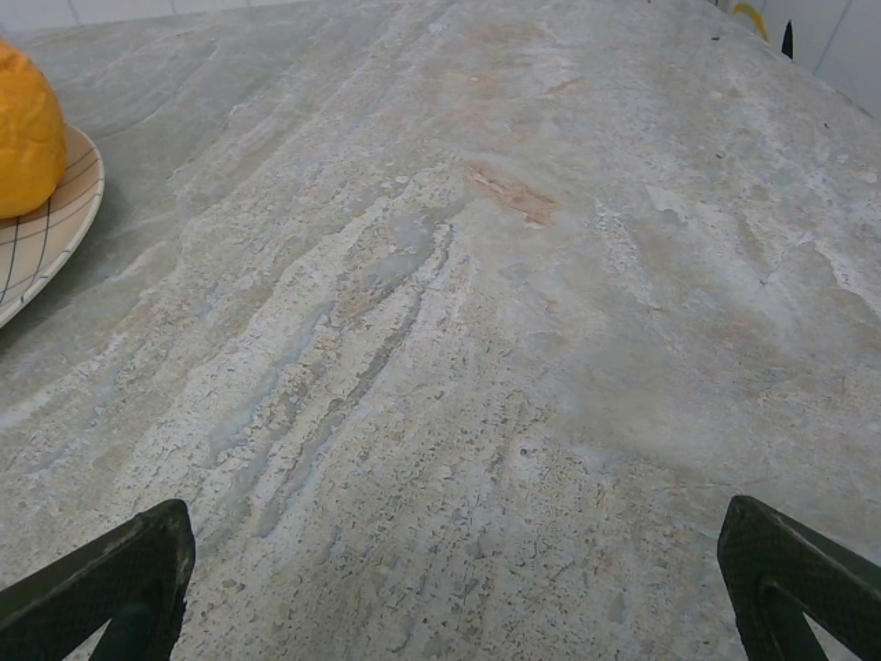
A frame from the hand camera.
Dragging the orange fruit at (32,120) to the right in the image: toward the centre or away from the centre?
(1) toward the centre (2) away from the centre
-> 1
To place a caption next to the orange fruit at (32,120) inside the gap between the orange fruit at (32,120) and the gripper, should it sit to the right or left of the orange fruit at (32,120)?
(1) left (2) right
-> 2
